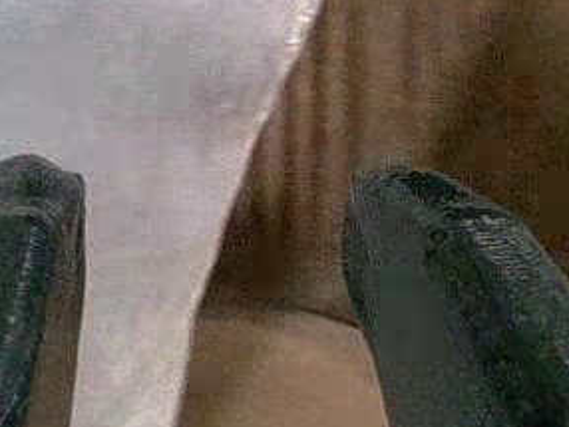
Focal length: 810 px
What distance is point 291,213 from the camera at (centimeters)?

Point 291,213 sits about 64.8 cm away.

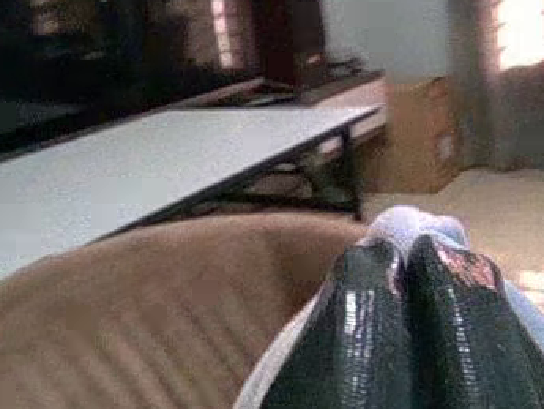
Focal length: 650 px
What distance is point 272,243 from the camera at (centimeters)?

Point 272,243 sits about 85.4 cm away.

